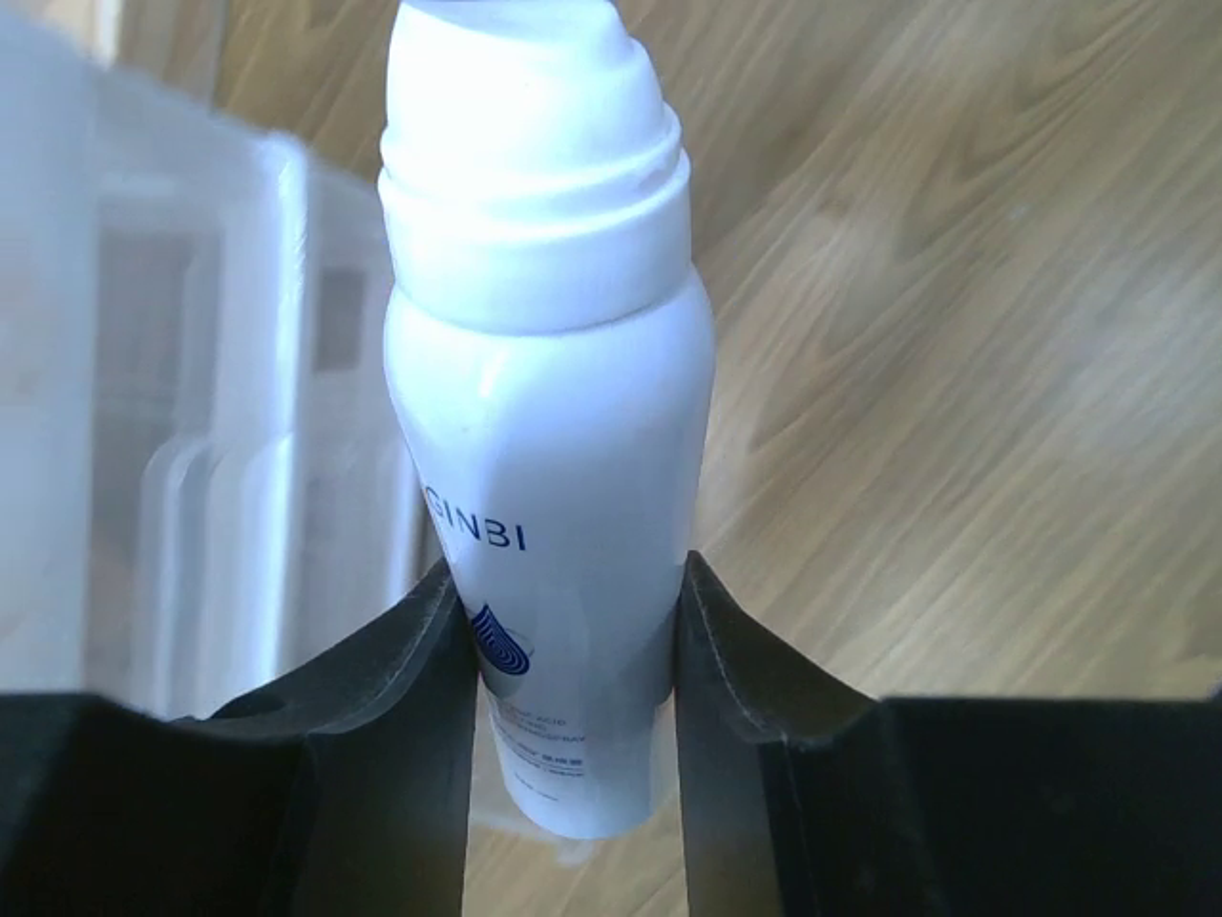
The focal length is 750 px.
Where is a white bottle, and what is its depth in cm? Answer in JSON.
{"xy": [548, 319], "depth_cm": 7.5}
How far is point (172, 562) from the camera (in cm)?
17.7
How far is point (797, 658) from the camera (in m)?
0.090
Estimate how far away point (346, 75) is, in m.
0.342
